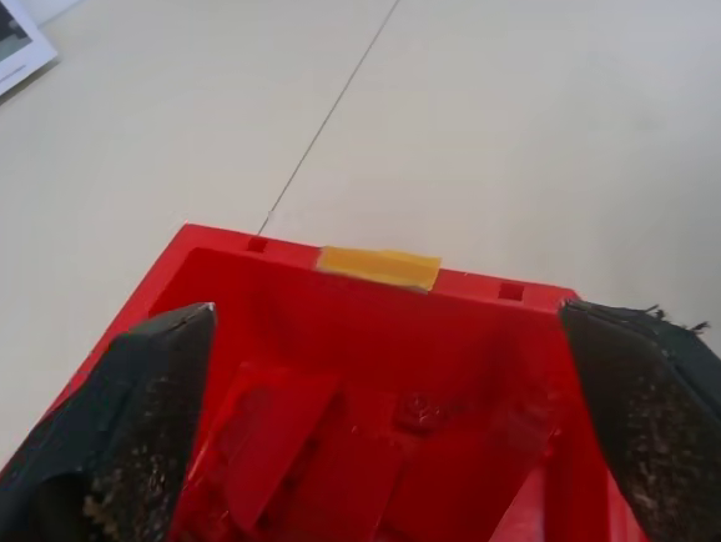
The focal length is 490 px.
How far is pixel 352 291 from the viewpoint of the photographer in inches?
6.42

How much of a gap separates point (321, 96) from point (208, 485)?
0.28 metres

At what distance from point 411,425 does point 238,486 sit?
0.07m

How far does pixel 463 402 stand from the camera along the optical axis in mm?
187

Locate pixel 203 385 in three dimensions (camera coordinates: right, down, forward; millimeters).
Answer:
(-29, 21, 90)

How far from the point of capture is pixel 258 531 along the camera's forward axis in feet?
0.52

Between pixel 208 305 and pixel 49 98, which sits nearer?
pixel 208 305

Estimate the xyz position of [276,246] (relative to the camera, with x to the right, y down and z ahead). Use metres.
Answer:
(-0.029, -0.008, 0.169)

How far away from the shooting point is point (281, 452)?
16.8 cm

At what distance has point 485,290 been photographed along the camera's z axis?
150 mm

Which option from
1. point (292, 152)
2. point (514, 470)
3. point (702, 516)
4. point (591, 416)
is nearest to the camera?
point (702, 516)

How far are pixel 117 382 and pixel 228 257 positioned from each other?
0.11 m

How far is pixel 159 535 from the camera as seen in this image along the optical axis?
0.220 feet

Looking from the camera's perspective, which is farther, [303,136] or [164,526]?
[303,136]

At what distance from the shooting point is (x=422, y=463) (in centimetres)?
17.2

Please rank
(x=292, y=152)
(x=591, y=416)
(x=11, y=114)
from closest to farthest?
(x=591, y=416), (x=292, y=152), (x=11, y=114)

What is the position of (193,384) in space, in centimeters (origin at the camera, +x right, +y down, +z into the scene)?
(-2.9, 2.0, 8.4)

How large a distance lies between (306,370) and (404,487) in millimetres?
63

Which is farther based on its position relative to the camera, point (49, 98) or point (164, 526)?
point (49, 98)

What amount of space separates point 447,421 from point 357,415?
3.5 cm

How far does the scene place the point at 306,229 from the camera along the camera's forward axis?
0.28m

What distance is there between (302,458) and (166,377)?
0.368 ft

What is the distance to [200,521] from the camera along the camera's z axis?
0.542ft
